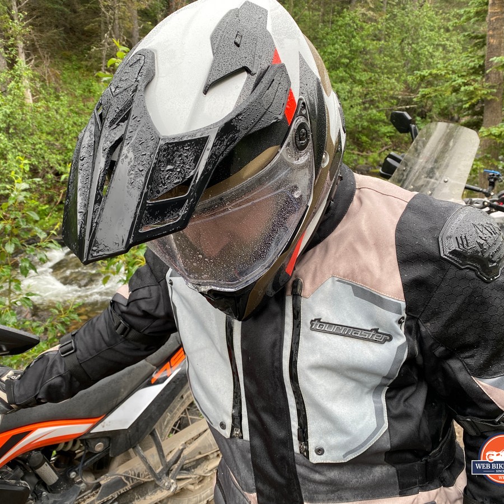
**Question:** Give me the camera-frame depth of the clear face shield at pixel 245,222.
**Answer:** 2.7 ft

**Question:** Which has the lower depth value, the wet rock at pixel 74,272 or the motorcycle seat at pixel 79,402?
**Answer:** the motorcycle seat

